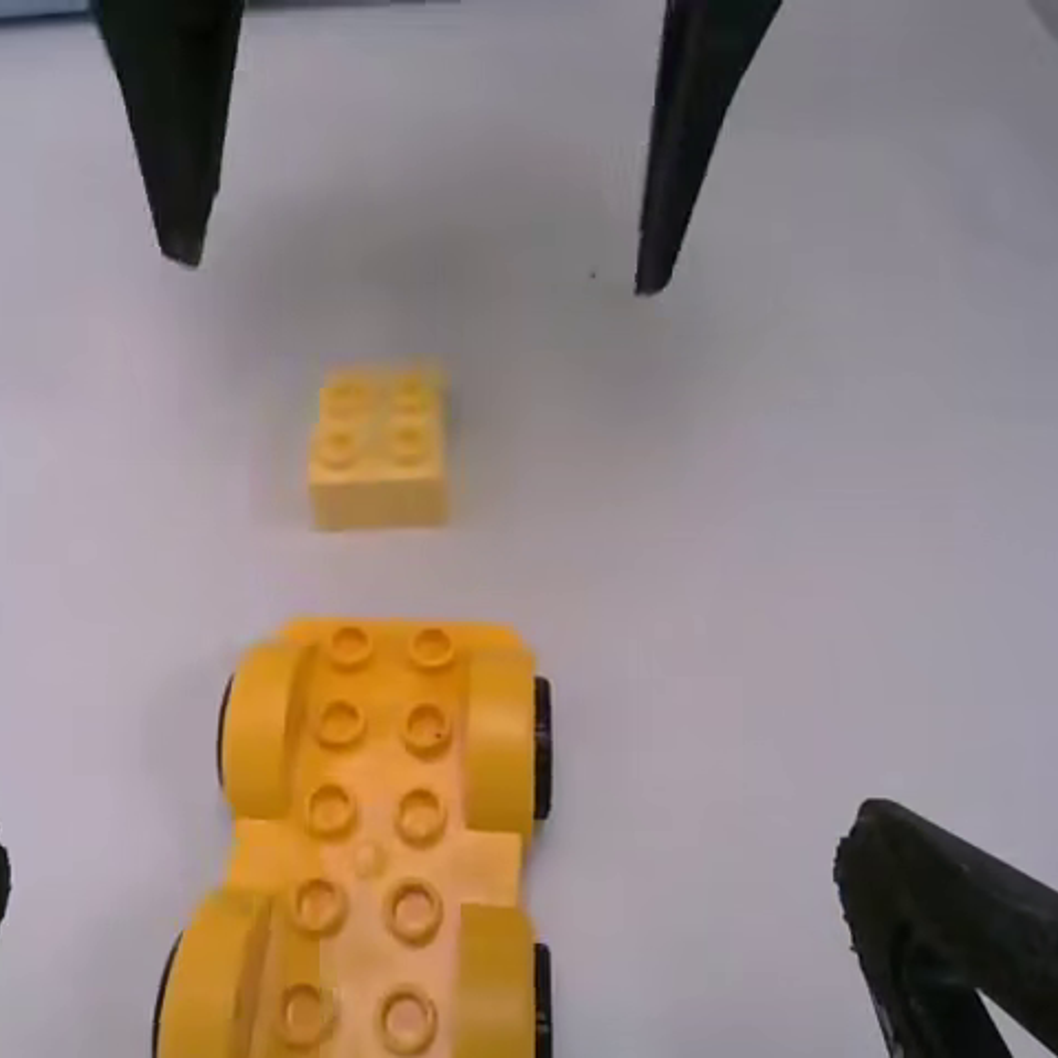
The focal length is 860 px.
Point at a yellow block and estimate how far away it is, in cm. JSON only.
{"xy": [380, 452], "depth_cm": 20.2}
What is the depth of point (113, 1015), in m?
0.155
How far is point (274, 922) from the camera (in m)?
0.140
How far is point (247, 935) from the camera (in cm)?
13.1
